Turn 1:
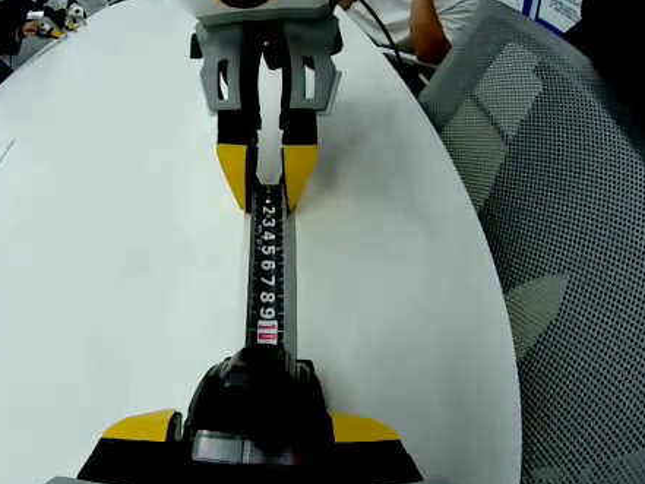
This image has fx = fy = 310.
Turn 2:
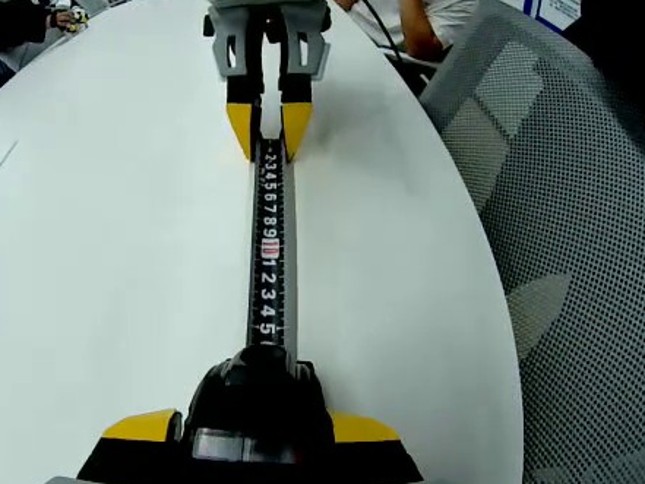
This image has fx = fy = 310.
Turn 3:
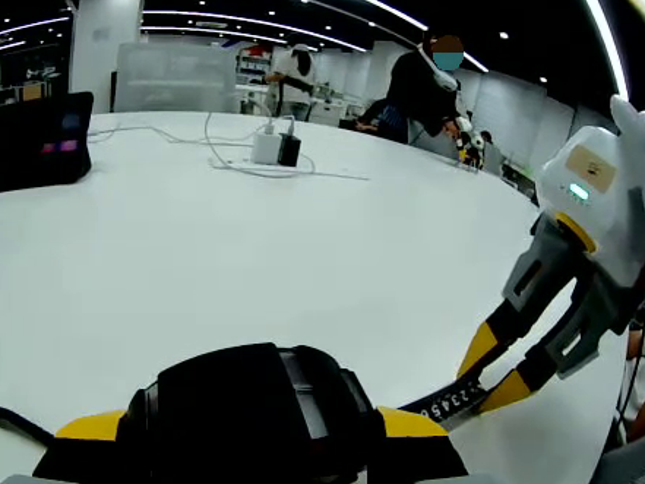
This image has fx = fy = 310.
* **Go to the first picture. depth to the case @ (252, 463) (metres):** 0.069
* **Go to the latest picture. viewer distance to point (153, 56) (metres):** 0.858
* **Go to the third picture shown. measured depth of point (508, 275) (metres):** 0.425
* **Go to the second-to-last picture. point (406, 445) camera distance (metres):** 0.141
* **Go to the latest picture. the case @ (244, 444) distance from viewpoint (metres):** 0.061
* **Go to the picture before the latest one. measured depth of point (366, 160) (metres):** 0.256
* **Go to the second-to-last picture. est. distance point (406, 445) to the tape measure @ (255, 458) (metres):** 0.109
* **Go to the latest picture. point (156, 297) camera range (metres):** 0.198
